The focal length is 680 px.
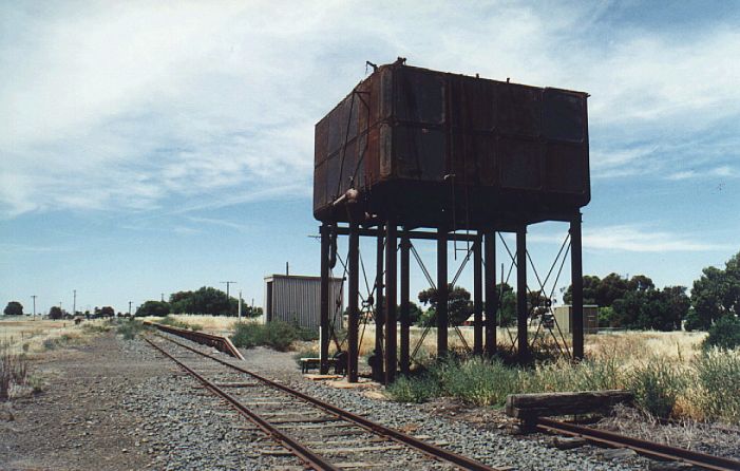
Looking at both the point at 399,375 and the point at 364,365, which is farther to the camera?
the point at 364,365

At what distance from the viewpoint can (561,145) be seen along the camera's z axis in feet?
55.3

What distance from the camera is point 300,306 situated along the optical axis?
42.6m

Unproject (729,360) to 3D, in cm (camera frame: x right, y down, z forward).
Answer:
(565, 196, 1073)

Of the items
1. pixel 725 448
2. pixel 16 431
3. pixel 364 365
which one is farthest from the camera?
pixel 364 365

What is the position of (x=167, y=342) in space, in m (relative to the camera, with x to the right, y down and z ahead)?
(-12.10, 6.40, 40.78)

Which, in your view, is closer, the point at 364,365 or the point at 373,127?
the point at 373,127

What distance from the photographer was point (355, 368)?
1727cm

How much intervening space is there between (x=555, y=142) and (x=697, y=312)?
4224cm

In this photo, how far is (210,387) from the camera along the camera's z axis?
15.7 meters

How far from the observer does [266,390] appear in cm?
1547

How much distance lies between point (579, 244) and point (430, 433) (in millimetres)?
8363

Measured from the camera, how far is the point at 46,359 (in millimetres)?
26656

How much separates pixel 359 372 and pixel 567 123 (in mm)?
9278

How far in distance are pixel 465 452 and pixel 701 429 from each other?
11.2 ft

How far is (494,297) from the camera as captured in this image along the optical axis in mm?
18344

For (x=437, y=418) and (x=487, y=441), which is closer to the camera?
(x=487, y=441)

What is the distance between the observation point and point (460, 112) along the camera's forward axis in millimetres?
16016

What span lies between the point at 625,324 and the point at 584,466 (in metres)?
59.8

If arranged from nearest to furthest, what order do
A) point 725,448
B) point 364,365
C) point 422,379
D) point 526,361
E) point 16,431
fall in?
1. point 725,448
2. point 16,431
3. point 422,379
4. point 526,361
5. point 364,365

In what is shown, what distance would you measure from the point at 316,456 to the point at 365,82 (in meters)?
10.7

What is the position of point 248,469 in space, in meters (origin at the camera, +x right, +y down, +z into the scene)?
(-1.39, 2.68, 7.84)

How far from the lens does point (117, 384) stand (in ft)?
56.0
